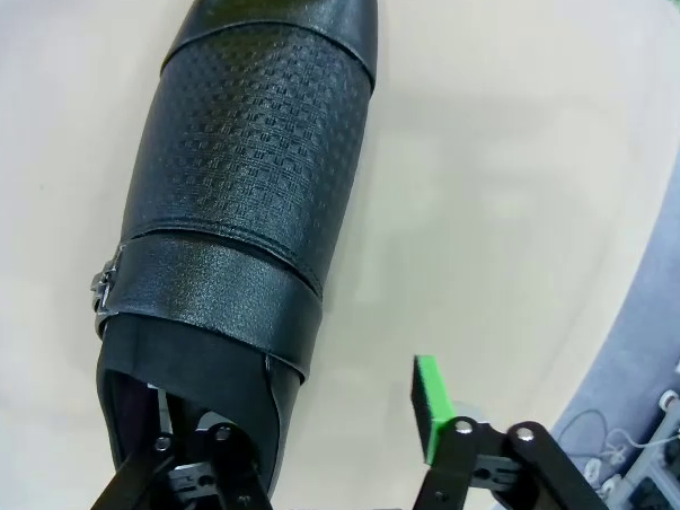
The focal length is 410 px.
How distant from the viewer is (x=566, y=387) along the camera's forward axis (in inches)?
8.43

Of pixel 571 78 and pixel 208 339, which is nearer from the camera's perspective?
pixel 208 339

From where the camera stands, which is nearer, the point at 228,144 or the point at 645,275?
the point at 228,144

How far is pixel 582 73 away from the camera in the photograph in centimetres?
16.5

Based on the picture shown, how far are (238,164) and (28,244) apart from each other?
0.538 feet

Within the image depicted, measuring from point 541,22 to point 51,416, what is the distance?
14.80 inches

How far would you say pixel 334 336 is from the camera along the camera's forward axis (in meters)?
0.200

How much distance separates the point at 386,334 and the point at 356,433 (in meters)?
0.066

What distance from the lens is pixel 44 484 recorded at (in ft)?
0.784

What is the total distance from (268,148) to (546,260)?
0.152 metres

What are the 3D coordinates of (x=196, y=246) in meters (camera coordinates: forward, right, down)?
(0.101, -0.037, -0.002)

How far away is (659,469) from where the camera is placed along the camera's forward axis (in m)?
1.188

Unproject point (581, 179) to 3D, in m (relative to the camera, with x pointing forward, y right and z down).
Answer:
(0.180, 0.122, -0.038)

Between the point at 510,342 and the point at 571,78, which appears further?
the point at 510,342

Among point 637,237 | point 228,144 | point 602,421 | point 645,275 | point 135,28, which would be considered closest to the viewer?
point 228,144

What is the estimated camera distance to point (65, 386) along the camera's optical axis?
8.22 inches

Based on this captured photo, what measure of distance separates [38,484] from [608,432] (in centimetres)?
186.5

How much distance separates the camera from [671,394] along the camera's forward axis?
1300 millimetres

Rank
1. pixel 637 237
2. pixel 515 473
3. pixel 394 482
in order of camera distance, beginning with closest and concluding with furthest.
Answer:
pixel 515 473 < pixel 637 237 < pixel 394 482

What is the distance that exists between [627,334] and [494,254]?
145.1cm

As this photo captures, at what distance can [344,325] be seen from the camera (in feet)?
0.651

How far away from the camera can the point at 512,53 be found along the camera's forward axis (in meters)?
0.163

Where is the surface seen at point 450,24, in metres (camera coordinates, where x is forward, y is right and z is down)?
(0.159, 0.050, -0.104)
